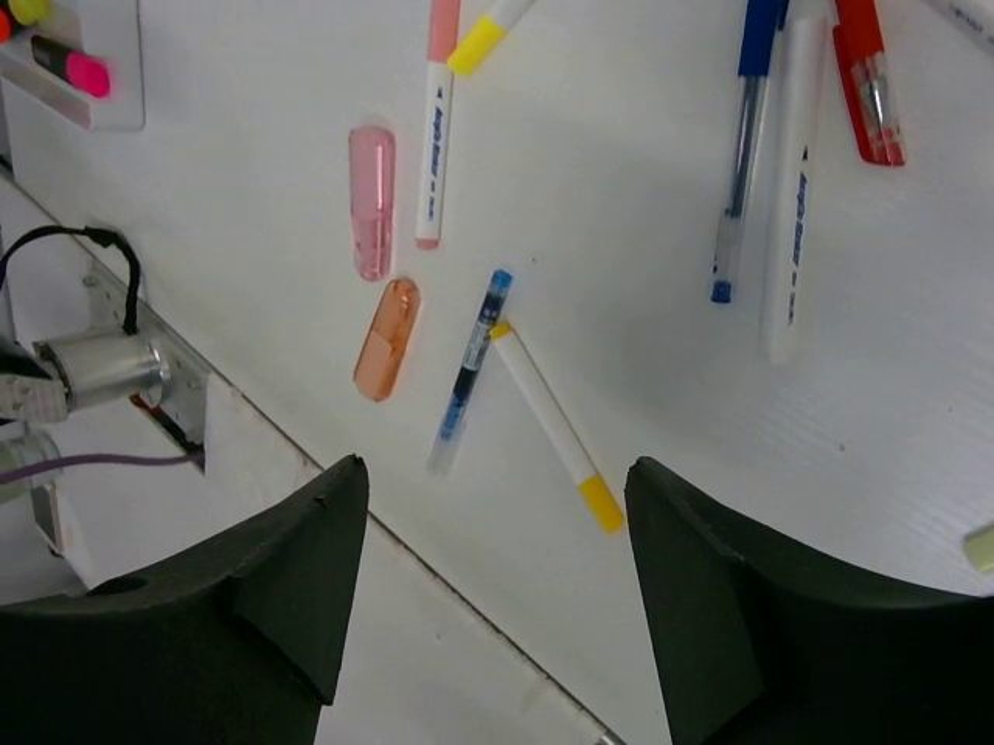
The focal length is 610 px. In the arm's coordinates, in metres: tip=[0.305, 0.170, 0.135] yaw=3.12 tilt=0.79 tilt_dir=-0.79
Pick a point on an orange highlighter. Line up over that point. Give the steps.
Orange highlighter: pixel (378, 368)
Where the gripper would land: (703, 335)
Gap right in the picture ≈ -0.193 m
Gap up in the picture ≈ -0.048 m
Picture right, in the arm's axes = (cos(yaw), sin(yaw)) = (cos(3.12), sin(3.12)) = (-1.000, 0.022)
Picture up, in the arm's axes = (-sin(yaw), cos(yaw)) = (-0.022, -1.000)
Move = gap right × picture right + gap up × picture up = -0.193 × (-1.000, 0.022) + (-0.048) × (-0.022, -1.000) = (0.194, 0.044) m
New position = tip + move = (0.305, 0.170) + (0.194, 0.044) = (0.499, 0.214) m
Length of the move = √(0.194² + 0.044²) = 0.199 m
Lined up before moving (within 0.02 m)? 0.199 ≥ 0.02, so no
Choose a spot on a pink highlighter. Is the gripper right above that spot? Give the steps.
Pink highlighter: pixel (370, 143)
Where the gripper would land: (703, 335)
Gap right in the picture ≈ -0.183 m
Gap up in the picture ≈ 0.081 m
Picture right, in the arm's axes = (cos(yaw), sin(yaw)) = (cos(3.12), sin(3.12)) = (-1.000, 0.022)
Picture up, in the arm's axes = (-sin(yaw), cos(yaw)) = (-0.022, -1.000)
Move = gap right × picture right + gap up × picture up = -0.183 × (-1.000, 0.022) + 0.081 × (-0.022, -1.000) = (0.181, -0.085) m
New position = tip + move = (0.305, 0.170) + (0.181, -0.085) = (0.486, 0.085) m
Length of the move = √(0.181² + (-0.085)²) = 0.200 m
Lined up (within 0.02 m)? 0.200 ≥ 0.02, so no
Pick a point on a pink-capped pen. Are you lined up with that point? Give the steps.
Pink-capped pen: pixel (443, 38)
Where the gripper would land: (703, 335)
Gap right in the picture ≈ -0.134 m
Gap up in the picture ≈ 0.127 m
Picture right, in the arm's axes = (cos(yaw), sin(yaw)) = (cos(3.12), sin(3.12)) = (-1.000, 0.022)
Picture up, in the arm's axes = (-sin(yaw), cos(yaw)) = (-0.022, -1.000)
Move = gap right × picture right + gap up × picture up = -0.134 × (-1.000, 0.022) + 0.127 × (-0.022, -1.000) = (0.131, -0.130) m
New position = tip + move = (0.305, 0.170) + (0.131, -0.130) = (0.436, 0.040) m
Length of the move = √(0.131² + (-0.130)²) = 0.185 m
Lined up (within 0.02 m)? 0.185 ≥ 0.02, so no
